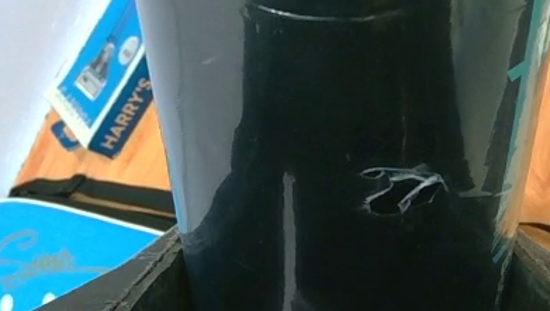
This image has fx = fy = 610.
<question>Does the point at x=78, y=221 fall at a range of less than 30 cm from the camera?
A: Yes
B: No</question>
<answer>B</answer>
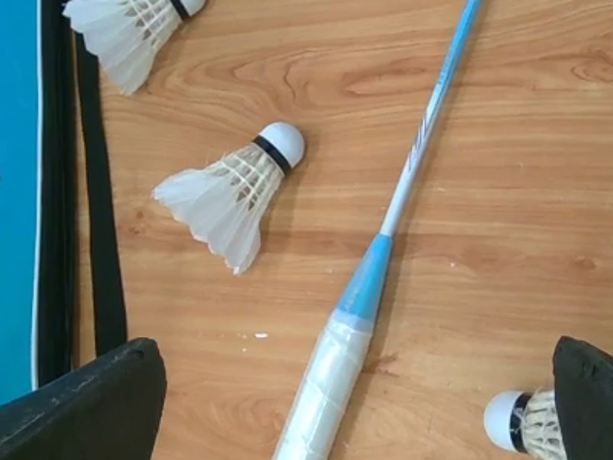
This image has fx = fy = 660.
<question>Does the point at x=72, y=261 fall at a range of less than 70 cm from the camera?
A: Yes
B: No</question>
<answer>A</answer>
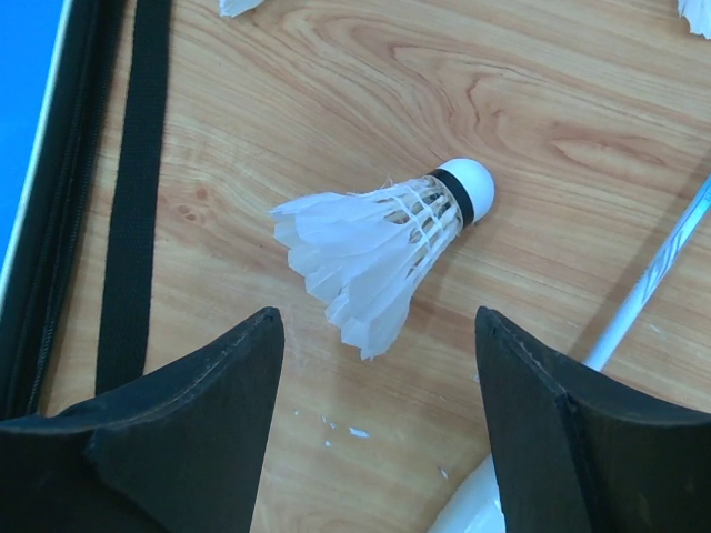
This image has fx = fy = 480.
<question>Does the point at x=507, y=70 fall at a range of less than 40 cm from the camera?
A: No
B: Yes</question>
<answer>B</answer>
